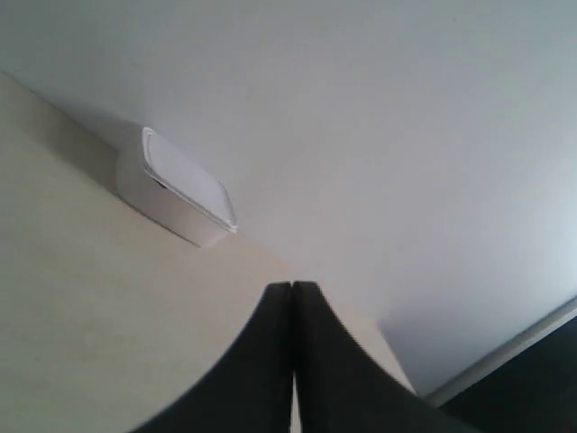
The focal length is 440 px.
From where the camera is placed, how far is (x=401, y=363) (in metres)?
1.305

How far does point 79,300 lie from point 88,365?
0.067 metres

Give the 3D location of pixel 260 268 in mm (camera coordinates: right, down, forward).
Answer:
(-49, 131, 810)

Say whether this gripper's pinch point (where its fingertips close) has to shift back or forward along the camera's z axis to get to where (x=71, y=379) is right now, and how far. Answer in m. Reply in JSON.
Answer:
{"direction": "forward", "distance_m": 0.235}

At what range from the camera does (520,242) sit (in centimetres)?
109.3

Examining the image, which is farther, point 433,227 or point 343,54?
point 433,227

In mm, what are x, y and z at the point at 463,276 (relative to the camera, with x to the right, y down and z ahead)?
(444, 201, 1121)

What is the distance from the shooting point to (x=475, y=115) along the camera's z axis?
818mm

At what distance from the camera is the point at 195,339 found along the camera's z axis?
516 mm

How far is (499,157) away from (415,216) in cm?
20.3

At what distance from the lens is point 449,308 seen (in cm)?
119.6

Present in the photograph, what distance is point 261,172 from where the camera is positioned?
0.774 m

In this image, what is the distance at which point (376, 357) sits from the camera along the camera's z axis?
991mm

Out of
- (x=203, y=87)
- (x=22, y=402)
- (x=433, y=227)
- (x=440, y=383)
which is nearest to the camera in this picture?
(x=22, y=402)

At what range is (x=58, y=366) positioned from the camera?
353 millimetres

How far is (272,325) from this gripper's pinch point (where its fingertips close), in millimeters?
29

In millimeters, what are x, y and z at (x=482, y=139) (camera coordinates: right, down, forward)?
(376, -110, 859)

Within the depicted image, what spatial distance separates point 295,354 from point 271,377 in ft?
0.097

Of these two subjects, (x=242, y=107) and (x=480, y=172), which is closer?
(x=242, y=107)

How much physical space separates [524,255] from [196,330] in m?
0.928

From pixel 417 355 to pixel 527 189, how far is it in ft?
1.951

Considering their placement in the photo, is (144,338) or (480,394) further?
(480,394)

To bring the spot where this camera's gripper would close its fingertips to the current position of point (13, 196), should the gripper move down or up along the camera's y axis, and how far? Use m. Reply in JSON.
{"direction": "up", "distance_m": 0.032}

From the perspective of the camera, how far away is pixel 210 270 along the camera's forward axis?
26.04 inches

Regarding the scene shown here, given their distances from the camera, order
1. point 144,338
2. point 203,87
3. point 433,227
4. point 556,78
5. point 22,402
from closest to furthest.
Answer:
1. point 22,402
2. point 144,338
3. point 203,87
4. point 556,78
5. point 433,227

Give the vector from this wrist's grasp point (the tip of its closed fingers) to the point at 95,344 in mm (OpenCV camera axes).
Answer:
(-172, 99, 279)

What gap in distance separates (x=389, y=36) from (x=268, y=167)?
11.19 inches
